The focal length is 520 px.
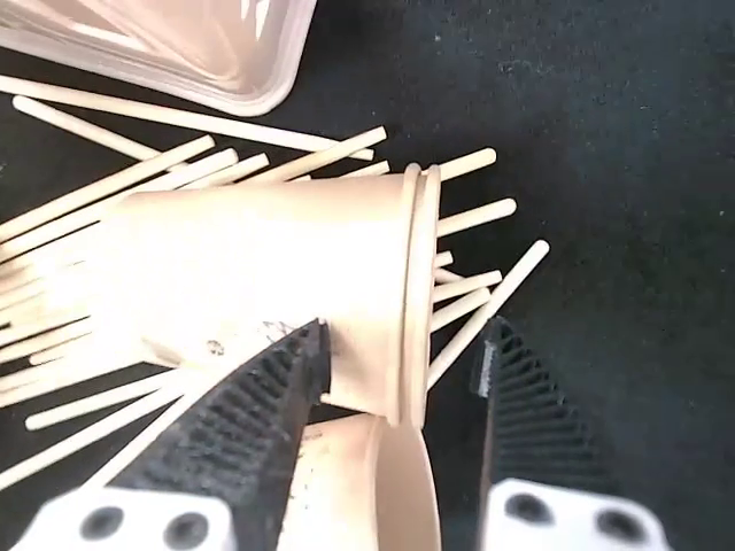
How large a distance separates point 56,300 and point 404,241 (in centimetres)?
14.6

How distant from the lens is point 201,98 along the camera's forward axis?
19.2 centimetres

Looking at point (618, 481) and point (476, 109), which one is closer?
point (618, 481)

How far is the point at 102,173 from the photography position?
0.197 meters

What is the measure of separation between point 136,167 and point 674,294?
8.03 inches

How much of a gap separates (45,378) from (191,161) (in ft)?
0.336

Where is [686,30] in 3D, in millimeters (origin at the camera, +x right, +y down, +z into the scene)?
(115, -84, 184)

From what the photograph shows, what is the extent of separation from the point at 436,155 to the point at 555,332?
3.14 inches

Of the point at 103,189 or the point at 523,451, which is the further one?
the point at 103,189

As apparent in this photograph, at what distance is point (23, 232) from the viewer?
0.198 meters

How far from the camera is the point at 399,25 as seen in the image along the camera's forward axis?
7.44 inches

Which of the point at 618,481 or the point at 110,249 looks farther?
the point at 110,249

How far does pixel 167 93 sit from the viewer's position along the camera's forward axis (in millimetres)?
193

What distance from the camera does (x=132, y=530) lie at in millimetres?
72

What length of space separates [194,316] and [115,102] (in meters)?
0.087

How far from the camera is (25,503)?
0.693 ft

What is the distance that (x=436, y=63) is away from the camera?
0.622ft

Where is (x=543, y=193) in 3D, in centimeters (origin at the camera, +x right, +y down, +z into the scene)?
(6.7, -2.7, 19.2)

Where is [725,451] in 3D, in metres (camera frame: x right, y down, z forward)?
(0.137, 0.069, 0.196)

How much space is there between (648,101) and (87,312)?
0.220 m

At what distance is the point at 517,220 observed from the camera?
193mm
